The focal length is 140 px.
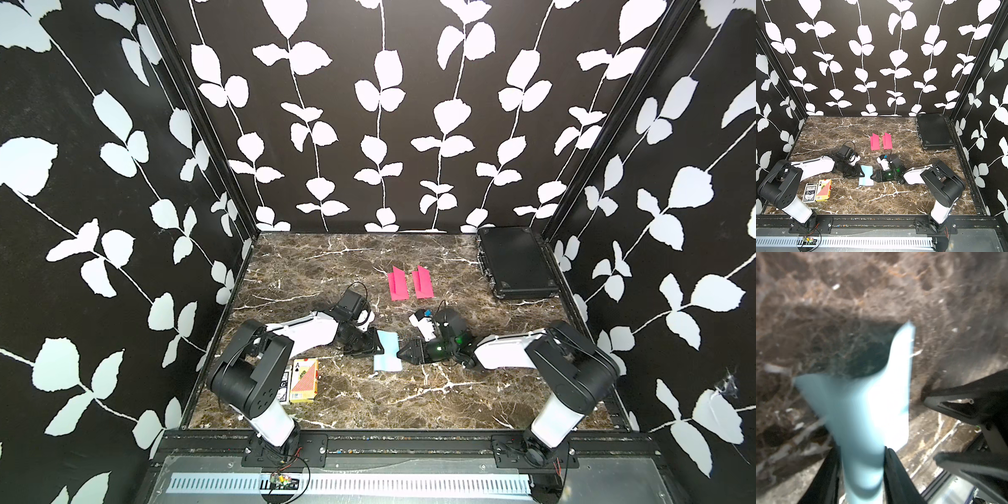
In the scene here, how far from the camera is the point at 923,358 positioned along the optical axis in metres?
0.130

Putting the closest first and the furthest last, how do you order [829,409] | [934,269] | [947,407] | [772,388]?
[772,388]
[829,409]
[934,269]
[947,407]

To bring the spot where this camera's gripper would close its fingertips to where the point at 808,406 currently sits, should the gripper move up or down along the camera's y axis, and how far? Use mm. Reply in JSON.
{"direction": "up", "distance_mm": 34}

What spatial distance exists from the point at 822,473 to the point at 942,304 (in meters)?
0.138

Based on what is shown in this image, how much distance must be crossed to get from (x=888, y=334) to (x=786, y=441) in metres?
0.085

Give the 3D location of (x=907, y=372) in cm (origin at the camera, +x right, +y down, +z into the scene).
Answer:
(2.1, -0.4, 12.2)

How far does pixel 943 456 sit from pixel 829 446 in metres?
0.074

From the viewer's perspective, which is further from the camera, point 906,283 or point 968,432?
point 968,432

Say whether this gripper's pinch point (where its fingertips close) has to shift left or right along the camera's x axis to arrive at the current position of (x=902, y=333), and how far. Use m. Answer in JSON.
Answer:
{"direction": "right", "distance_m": 0.027}

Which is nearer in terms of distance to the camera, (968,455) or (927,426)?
(968,455)

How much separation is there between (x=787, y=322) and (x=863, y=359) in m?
0.045

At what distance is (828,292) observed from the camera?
6.2cm

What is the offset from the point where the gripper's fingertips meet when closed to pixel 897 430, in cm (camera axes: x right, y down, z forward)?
(2.7, -0.2, 4.5)

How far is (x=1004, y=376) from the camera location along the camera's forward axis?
129 millimetres

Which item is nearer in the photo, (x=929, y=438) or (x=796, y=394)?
(x=796, y=394)

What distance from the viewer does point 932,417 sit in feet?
0.602

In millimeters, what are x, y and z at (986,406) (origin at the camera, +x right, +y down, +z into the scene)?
(92, 24, 140)

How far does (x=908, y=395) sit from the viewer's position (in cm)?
13.4

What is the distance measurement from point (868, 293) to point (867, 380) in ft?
0.158

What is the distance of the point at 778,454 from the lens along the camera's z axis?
2.80 inches

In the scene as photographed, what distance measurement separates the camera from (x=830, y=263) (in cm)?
5.9

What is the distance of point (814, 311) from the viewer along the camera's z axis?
0.061 metres

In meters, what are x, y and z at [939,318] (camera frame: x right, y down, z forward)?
(0.047, -0.047, 0.126)

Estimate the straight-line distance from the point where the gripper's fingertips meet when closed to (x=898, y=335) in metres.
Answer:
0.080

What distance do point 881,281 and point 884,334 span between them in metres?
0.028

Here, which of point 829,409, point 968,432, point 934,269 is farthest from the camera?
point 968,432

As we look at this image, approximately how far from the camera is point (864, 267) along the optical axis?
0.070 m
